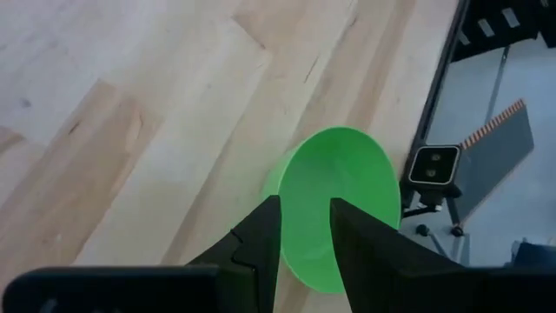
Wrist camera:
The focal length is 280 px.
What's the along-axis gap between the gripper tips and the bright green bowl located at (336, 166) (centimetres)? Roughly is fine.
14 centimetres.

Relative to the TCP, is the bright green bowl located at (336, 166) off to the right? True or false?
True.

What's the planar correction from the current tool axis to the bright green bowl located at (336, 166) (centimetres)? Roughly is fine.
Right: 4 centimetres; down: 4 centimetres.

